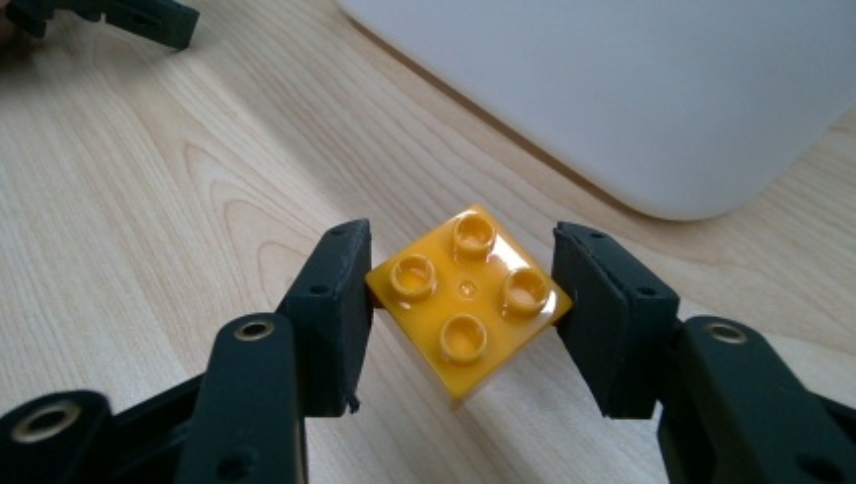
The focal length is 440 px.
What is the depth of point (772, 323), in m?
0.149
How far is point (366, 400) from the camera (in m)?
0.143
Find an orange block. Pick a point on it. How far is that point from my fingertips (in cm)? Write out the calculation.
Where the fingertips would meet: pixel (461, 267), depth ≈ 11.2 cm
Orange block: pixel (467, 295), depth ≈ 9.3 cm
Forward = object depth − fingertip depth = 9.3 − 11.2 = -1.9 cm
Right of the fingertips ≈ 0.0 cm
Down from the fingertips ≈ 0.5 cm
Total distance = √(forward² + right² + down²) = √((-1.9)² + 0.0² + 0.5²) = 2.0 cm
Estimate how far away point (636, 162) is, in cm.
14.7
